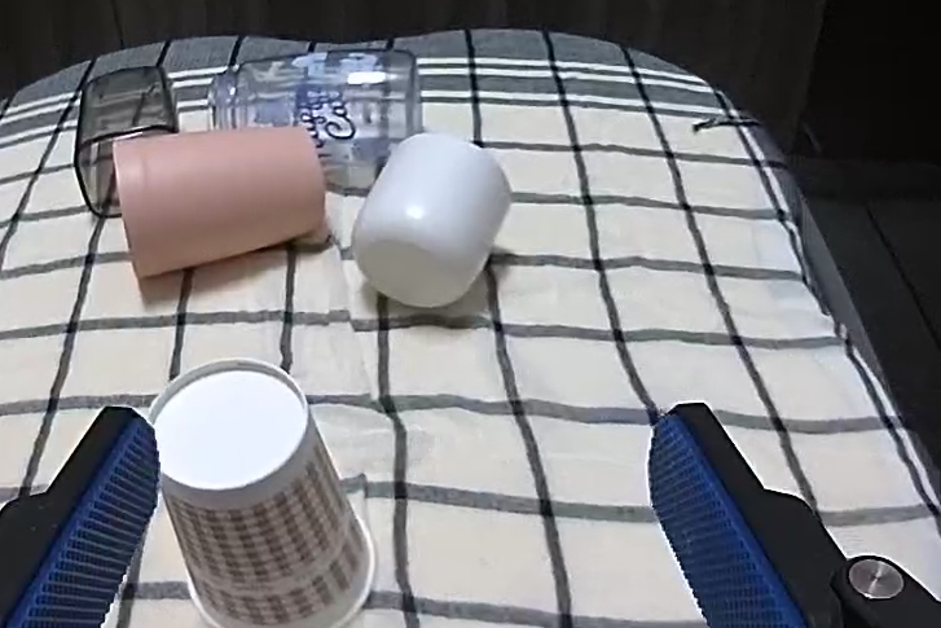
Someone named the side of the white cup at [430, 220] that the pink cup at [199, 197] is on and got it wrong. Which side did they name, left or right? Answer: right
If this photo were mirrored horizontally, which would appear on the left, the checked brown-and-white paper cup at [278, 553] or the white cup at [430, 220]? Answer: the white cup
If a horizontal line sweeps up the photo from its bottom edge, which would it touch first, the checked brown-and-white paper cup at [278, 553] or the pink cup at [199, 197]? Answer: the checked brown-and-white paper cup
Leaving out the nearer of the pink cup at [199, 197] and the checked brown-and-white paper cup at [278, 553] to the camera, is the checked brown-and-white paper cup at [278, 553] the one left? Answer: no
